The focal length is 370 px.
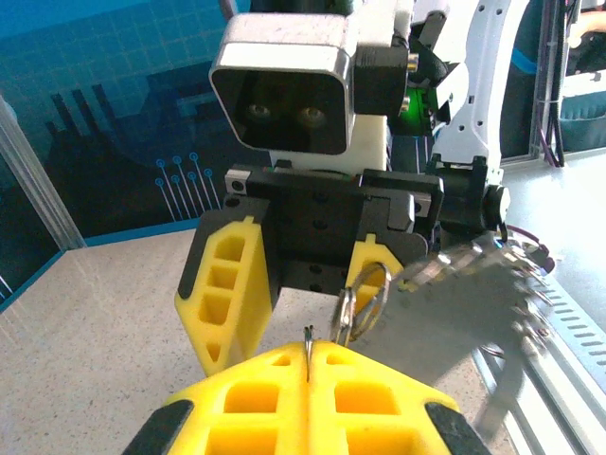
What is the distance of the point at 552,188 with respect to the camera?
1.996ft

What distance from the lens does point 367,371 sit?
0.074 metres

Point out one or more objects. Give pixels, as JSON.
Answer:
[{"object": "keys", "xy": [488, 281]}, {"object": "keyring", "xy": [365, 294]}]

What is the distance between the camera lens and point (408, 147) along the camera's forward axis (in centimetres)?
72.3

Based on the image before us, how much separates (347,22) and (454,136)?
1.074ft

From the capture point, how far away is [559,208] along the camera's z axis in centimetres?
55.7

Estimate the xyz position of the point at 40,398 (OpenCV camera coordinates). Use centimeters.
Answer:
(-31.3, 20.4, 43.4)

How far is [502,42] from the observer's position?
1.193 feet

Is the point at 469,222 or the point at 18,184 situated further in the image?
the point at 18,184

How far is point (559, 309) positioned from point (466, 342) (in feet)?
1.161

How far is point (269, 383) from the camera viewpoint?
0.233ft

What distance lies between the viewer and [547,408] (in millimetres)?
307

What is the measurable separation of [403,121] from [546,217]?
0.418 metres

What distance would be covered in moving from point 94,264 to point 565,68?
3.016 ft

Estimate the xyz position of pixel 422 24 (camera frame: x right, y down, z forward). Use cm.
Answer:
(8.6, -14.5, 26.2)

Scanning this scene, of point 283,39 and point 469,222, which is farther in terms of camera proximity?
point 469,222

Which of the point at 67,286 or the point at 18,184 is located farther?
the point at 18,184

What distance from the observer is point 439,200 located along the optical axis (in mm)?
155
